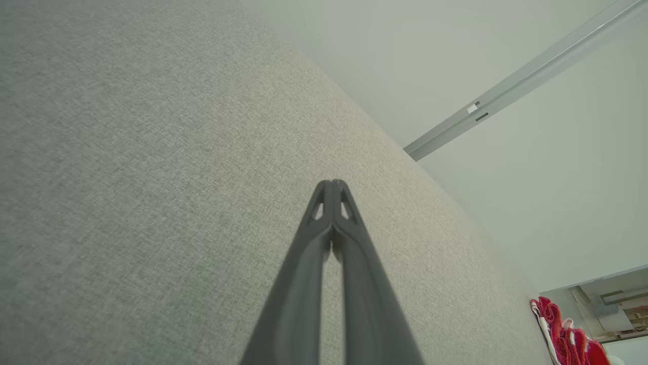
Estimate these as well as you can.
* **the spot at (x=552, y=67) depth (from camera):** 57.5 cm
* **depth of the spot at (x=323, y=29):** 63.4 cm
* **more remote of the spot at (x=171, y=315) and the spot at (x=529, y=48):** the spot at (x=529, y=48)
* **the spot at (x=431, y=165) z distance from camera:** 83.0 cm
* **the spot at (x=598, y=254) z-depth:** 90.5 cm
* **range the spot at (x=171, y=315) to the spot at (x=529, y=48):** 80.4 cm
